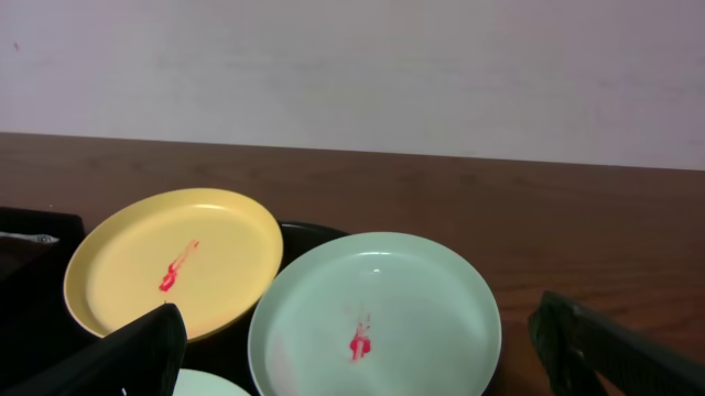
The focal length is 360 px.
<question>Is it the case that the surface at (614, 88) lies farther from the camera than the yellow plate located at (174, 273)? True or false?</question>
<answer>true</answer>
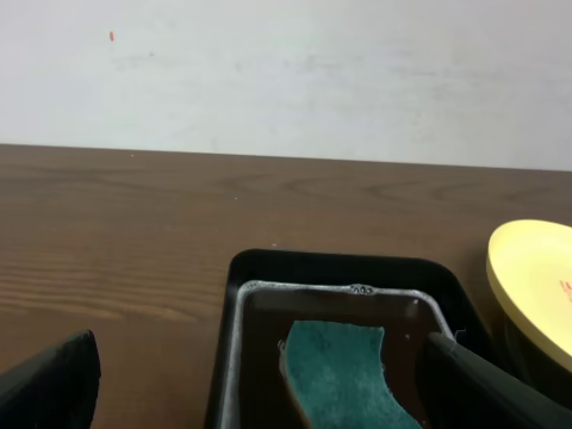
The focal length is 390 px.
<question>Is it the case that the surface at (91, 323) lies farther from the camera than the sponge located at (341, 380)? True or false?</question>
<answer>true</answer>
